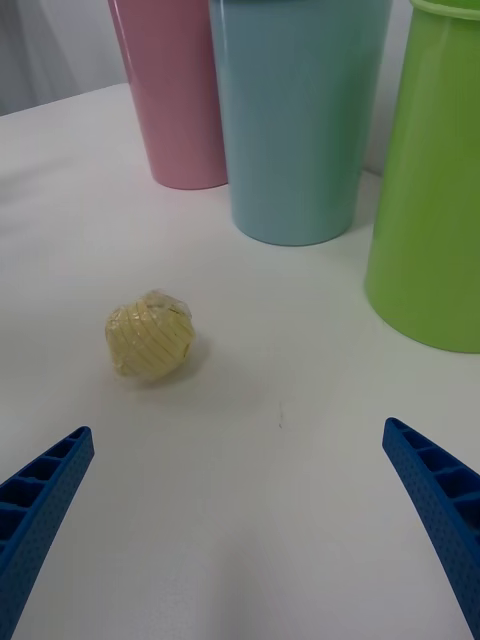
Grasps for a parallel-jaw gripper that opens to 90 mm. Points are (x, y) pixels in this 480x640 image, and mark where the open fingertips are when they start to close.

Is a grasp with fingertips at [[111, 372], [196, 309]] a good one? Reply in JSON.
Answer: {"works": true}

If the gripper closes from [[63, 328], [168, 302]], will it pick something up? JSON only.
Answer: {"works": false, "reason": "slips"}

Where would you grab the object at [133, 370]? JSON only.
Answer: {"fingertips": [[97, 357], [206, 322]]}

